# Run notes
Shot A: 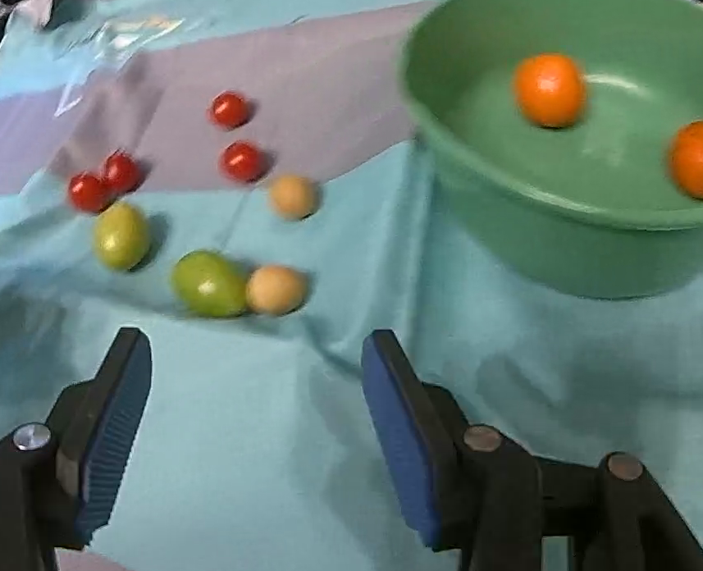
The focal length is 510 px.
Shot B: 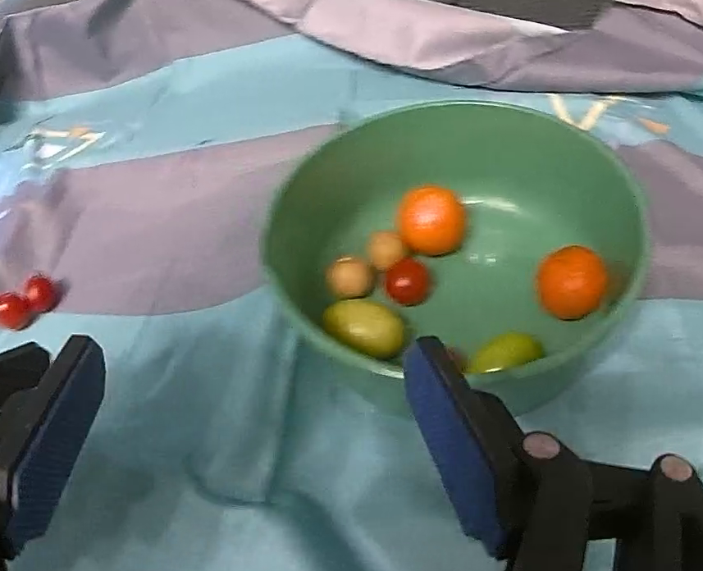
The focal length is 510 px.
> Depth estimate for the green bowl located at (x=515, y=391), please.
approximately 20.1 cm
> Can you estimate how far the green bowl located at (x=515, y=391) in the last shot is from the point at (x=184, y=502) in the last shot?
approximately 15.4 cm
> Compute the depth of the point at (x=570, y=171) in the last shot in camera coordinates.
approximately 28.7 cm
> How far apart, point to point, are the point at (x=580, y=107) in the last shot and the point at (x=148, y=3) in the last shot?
approximately 54.1 cm
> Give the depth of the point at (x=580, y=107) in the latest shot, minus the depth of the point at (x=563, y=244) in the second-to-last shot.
22.7 cm
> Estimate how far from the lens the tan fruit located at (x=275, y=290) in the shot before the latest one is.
approximately 23.7 cm
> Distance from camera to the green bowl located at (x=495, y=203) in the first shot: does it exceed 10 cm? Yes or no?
yes
